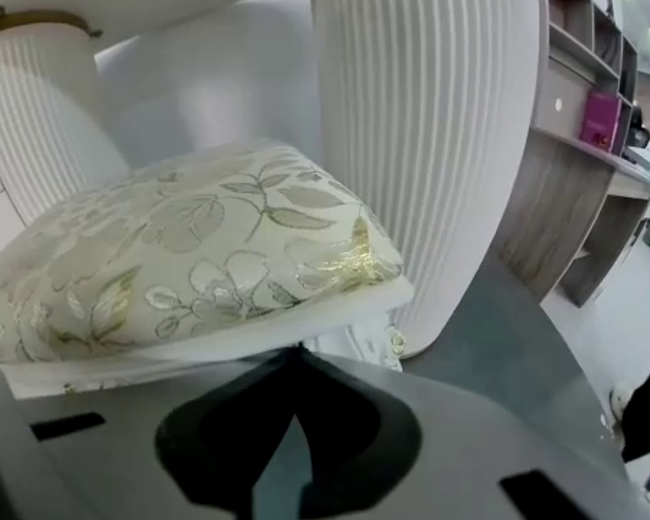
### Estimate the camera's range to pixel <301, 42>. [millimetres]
About 333mm from the camera.

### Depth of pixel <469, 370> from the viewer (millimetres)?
It's about 382mm away.

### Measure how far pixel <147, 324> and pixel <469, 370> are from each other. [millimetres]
It's about 516mm.

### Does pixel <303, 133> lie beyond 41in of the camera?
No.

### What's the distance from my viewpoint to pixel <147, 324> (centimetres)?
Maybe 8.2cm.

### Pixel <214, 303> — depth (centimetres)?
Close to 8.6cm.

